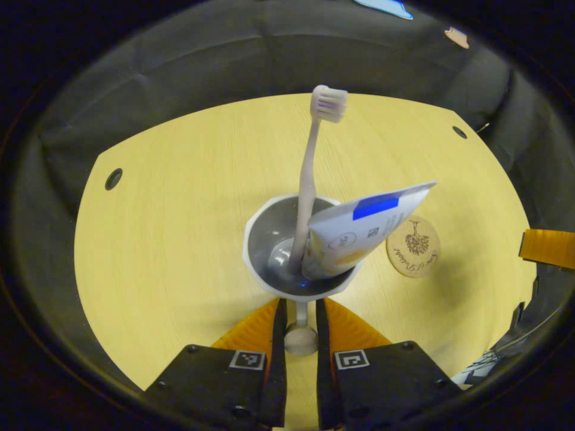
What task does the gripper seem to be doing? It seems to be reaching for or handling the cup that holds a toothbrush and a tube.
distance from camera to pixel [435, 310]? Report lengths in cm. 17.9 cm.
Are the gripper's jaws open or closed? The jaws are partly open, with a gap between them.
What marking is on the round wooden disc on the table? It has a dark printed or engraved emblem with curved lettering below it.
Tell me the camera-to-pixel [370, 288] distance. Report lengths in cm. 20.6 cm.
